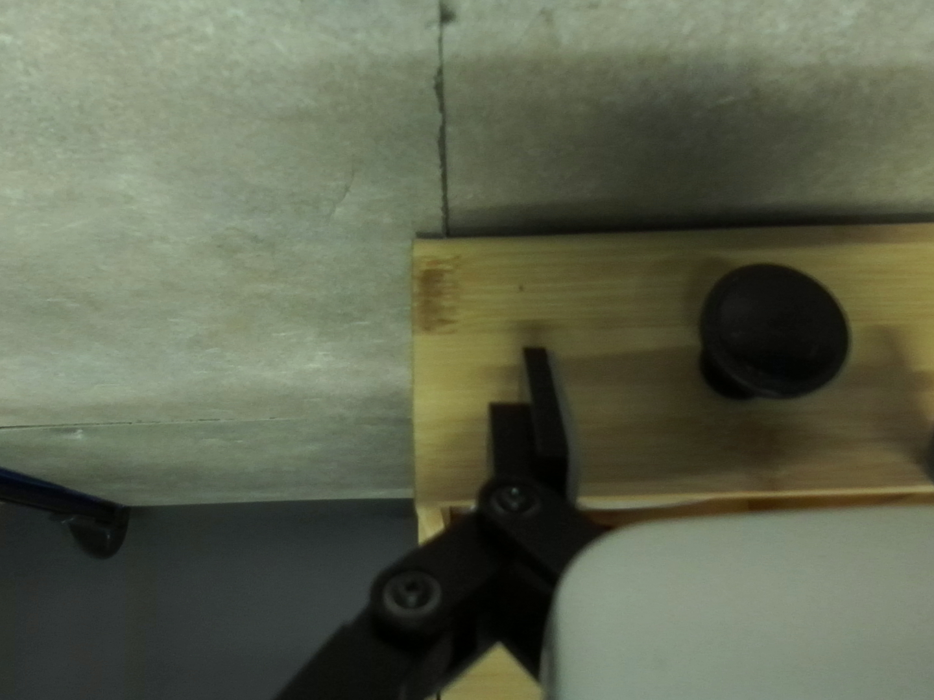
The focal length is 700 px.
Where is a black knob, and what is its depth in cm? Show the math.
Position in the image: (773, 330)
Edges: (698, 331), (849, 331)
Apparent size = 849 − 698 = 151 px
True size ≈ 3.3 cm
Distance = focal length × true size / apparent size = 700 × 3.3 / 151 = 15.3 cm
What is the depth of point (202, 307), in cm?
23.3
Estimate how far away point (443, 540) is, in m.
0.106
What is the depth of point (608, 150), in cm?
15.7
